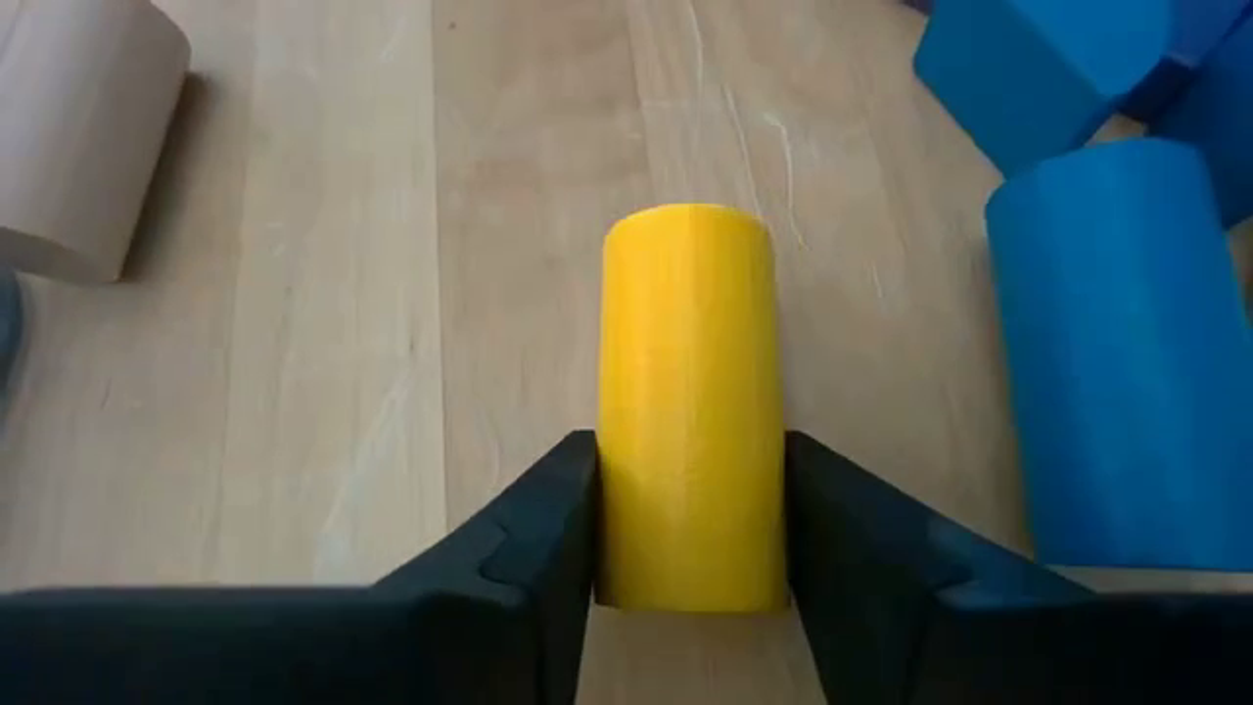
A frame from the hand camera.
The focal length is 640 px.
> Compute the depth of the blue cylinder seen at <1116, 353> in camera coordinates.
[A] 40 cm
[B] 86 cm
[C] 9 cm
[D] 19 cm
[C]
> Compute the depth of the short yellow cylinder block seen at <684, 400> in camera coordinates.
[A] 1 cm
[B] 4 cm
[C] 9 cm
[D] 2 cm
[C]
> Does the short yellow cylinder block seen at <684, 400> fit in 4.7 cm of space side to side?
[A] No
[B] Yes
[B]
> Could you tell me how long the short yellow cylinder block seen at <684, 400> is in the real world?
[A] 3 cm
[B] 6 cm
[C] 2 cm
[B]
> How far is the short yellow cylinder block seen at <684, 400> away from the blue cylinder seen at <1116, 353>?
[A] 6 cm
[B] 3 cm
[A]
